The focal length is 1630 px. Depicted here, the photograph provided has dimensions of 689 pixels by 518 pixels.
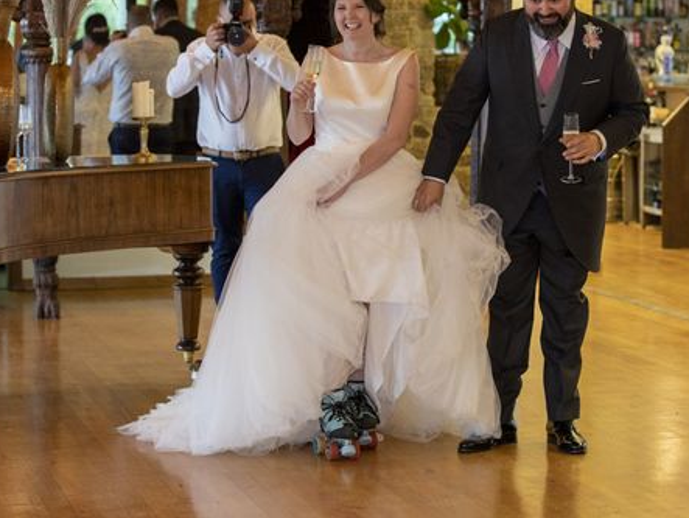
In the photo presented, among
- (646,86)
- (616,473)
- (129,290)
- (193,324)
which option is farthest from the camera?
(646,86)

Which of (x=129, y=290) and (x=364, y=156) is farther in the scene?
(x=129, y=290)

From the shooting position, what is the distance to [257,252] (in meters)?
5.28

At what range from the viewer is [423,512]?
4500mm

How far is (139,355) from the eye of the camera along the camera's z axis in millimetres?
7327

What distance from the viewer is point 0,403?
622cm

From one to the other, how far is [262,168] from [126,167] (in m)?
1.04

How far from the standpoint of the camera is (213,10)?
50.3 ft

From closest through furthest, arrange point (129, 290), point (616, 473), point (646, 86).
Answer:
point (616, 473), point (129, 290), point (646, 86)

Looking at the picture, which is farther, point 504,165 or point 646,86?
point 646,86

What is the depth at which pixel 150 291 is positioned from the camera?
31.3 ft

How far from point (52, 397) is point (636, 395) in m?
2.26

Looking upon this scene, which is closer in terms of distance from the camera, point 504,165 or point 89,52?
point 504,165

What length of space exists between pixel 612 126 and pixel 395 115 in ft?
2.43

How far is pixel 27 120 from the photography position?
706cm

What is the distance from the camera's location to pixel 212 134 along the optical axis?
685 centimetres

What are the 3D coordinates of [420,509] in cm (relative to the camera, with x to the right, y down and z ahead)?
(21, 69, 454)

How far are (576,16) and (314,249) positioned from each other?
1120 millimetres

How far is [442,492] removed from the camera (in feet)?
15.5

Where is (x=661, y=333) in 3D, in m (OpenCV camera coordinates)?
(1.53, 0.36, 7.88)

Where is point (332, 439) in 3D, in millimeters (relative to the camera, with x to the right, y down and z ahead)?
(-39, 570, 5171)

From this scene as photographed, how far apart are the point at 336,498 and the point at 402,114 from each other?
4.49 ft

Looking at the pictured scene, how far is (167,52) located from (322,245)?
431 cm
